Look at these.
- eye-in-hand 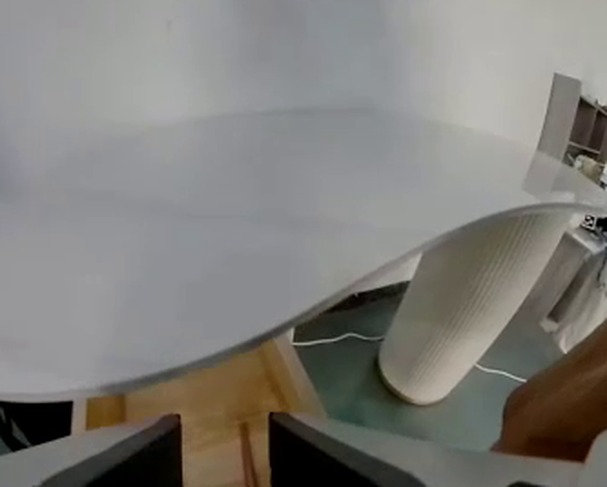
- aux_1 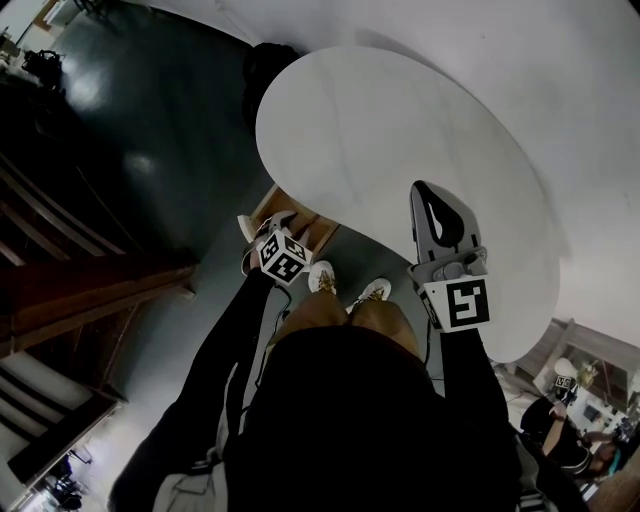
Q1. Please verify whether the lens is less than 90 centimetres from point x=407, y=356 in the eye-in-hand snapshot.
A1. yes

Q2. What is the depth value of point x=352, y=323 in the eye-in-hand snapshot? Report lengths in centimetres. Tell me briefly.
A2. Roughly 99.0 centimetres.

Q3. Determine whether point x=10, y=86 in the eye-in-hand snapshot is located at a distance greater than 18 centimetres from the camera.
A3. yes

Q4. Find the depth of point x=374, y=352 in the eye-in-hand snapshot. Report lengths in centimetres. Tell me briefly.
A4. It's about 89.5 centimetres away.

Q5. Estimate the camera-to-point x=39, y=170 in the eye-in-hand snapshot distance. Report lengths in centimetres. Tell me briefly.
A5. Approximately 46.3 centimetres.

